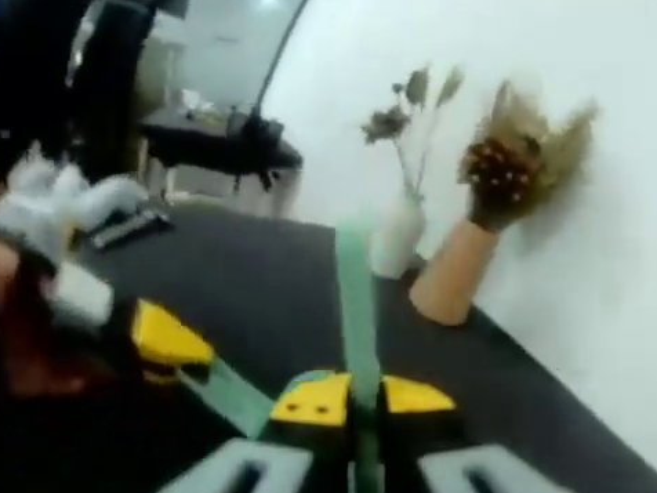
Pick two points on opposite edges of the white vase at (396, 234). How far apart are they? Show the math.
Physical size ≈ 6.2 cm
Opposite edges: (379, 228), (417, 243)
Size in the image = √((417 - 379)² + (243 - 228)²) = 41 px
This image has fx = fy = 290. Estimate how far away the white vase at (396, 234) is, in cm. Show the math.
Depth = focal length × physical size / size in the image = 290 × 6.2 / 41 = 43.9 cm
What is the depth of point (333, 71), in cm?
104.1
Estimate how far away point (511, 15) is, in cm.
42.8
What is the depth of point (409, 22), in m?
0.69
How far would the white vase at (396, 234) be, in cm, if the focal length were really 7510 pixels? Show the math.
Depth = focal length × physical size / size in the image = 7510 × 6.2 / 41 = 1135.7 cm
